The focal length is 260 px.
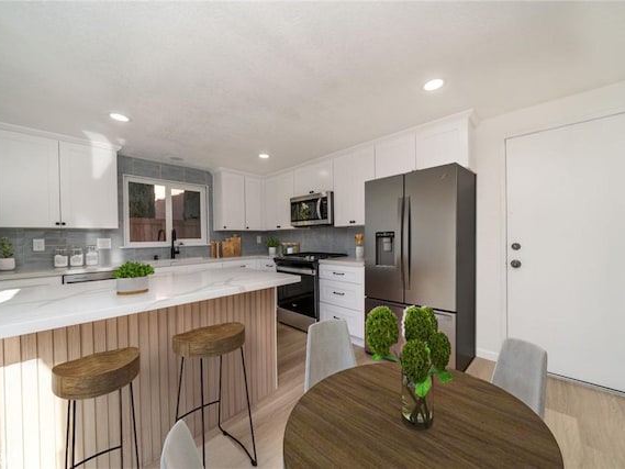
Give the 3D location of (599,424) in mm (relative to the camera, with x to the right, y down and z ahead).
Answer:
(1872, 1240, 1660)

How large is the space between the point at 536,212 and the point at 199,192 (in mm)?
4400

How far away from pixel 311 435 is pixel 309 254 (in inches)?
130

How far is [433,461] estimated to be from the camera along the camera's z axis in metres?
0.66

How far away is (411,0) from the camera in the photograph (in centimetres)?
124

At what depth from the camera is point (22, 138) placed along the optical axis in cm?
271

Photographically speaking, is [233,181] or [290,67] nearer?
[290,67]

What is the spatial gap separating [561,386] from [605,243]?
47.4 inches

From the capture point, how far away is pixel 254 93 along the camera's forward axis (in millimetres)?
2062

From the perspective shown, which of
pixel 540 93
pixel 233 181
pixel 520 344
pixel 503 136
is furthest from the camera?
pixel 233 181

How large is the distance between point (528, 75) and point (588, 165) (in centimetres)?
91

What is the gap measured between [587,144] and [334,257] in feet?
8.82

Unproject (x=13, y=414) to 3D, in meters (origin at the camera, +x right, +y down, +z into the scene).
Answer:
(-1.34, 0.81, 1.23)

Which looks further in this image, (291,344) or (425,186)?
(291,344)

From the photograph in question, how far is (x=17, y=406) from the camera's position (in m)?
1.23

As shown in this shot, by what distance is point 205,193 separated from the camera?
14.5 feet

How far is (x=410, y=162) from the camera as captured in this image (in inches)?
110

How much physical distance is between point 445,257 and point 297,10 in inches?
79.1

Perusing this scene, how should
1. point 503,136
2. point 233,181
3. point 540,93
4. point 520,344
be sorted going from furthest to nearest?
point 233,181 → point 503,136 → point 540,93 → point 520,344

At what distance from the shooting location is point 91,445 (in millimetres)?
1373

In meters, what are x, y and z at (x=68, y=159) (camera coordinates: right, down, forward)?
(-2.67, -0.82, 2.97)

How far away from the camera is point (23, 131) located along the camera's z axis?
2700 mm
